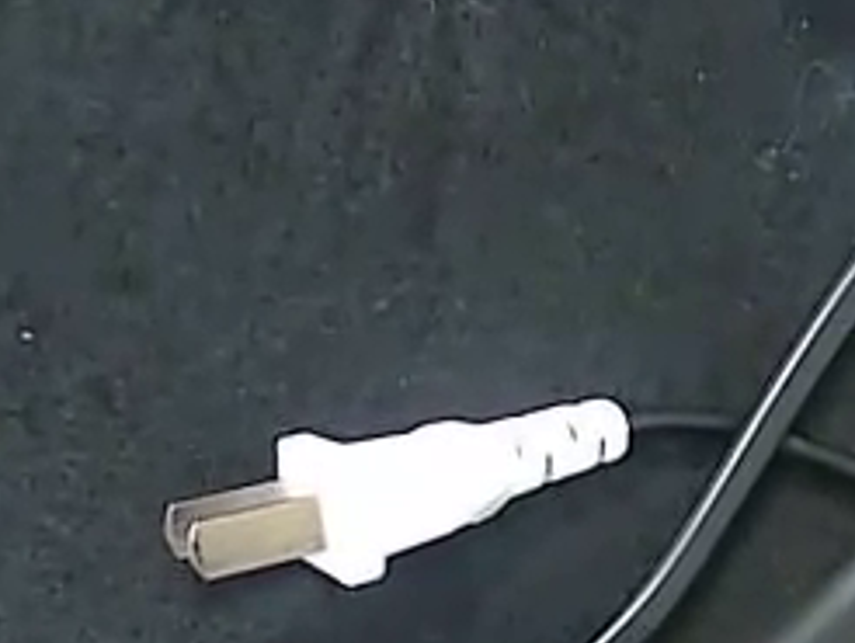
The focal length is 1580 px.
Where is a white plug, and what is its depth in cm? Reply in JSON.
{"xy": [342, 509], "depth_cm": 16.9}
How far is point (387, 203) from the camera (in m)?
0.192
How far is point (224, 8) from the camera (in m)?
0.196
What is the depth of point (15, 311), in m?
0.187
